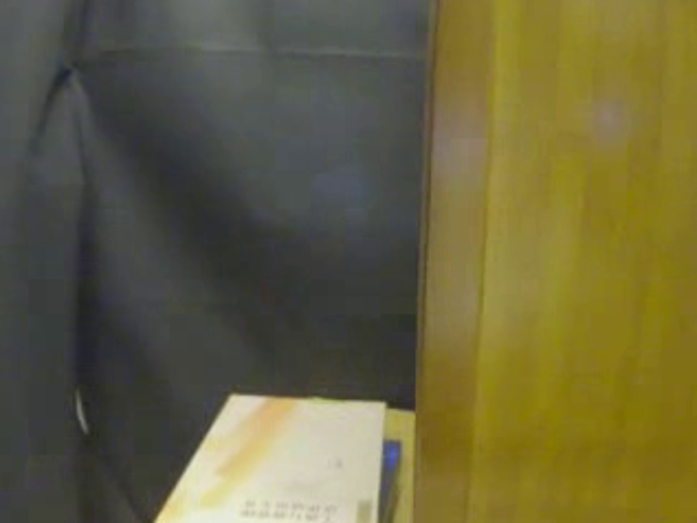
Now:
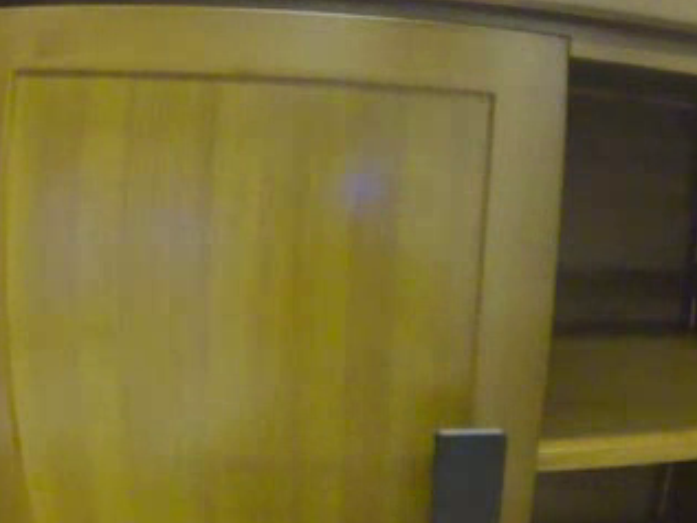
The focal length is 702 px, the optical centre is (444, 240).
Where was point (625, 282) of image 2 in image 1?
out of view
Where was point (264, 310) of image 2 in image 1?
out of view
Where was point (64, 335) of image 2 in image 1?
[539, 151]
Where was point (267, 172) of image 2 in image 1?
out of view
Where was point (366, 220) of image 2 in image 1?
out of view
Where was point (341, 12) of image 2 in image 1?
out of view
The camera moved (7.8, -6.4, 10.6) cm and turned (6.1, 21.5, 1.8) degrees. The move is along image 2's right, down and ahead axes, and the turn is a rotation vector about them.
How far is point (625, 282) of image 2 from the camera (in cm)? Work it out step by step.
Match in image 1: out of view, so can't triangulate
Depth ≈ 72.6 cm
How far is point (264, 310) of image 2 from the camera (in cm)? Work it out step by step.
Match in image 1: out of view, so can't triangulate
Depth ≈ 30.7 cm
